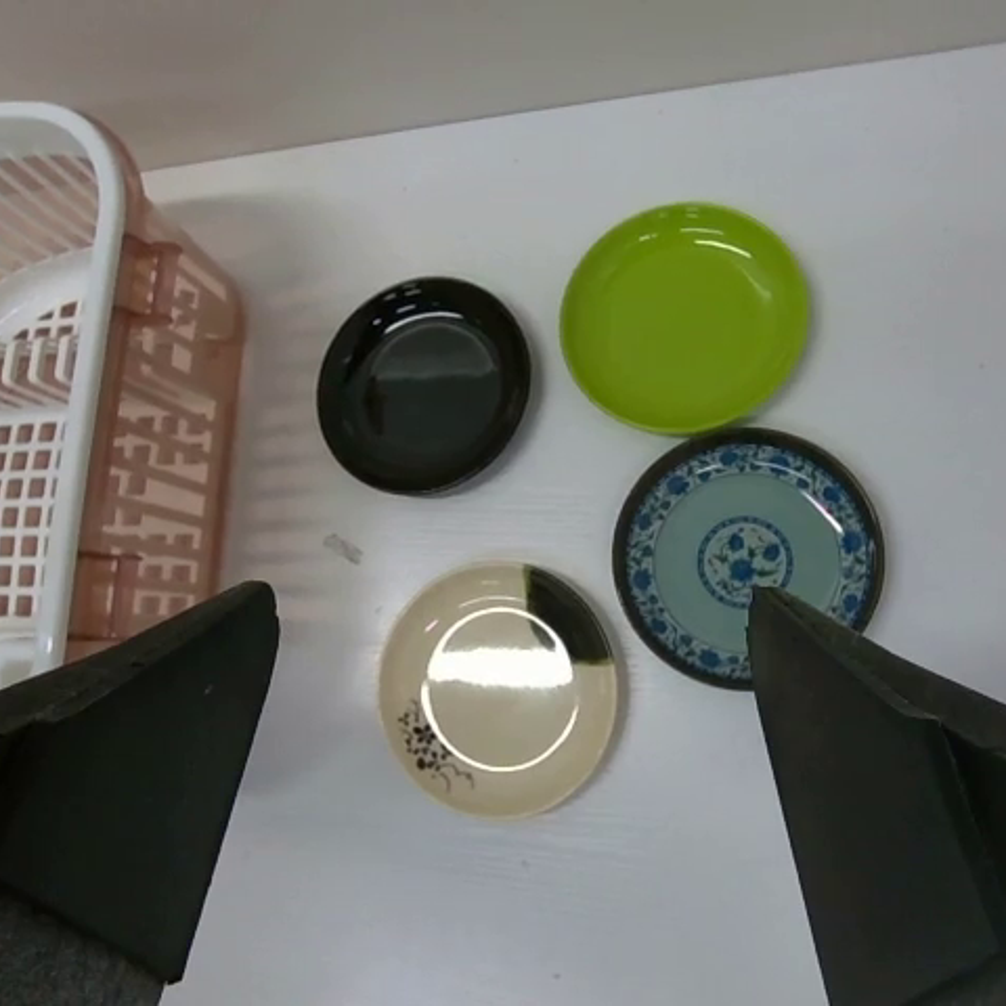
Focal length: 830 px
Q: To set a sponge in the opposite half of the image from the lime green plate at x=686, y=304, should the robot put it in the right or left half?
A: left
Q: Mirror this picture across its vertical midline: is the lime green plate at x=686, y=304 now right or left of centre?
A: left
